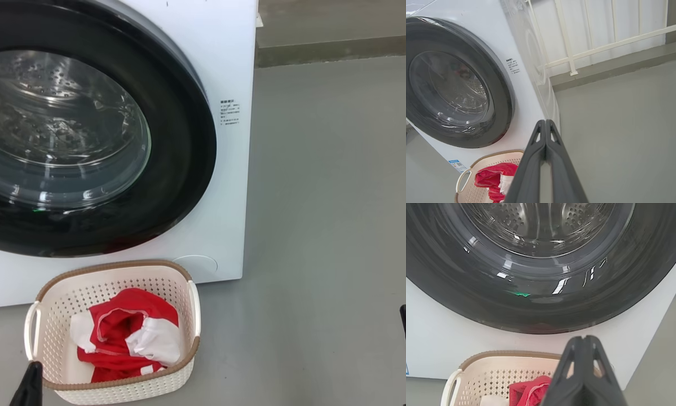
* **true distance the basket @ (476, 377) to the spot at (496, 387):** 73mm
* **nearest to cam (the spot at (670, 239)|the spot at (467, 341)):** the spot at (670, 239)
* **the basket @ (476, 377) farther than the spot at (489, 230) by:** 82mm
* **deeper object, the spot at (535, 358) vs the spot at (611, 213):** the spot at (535, 358)
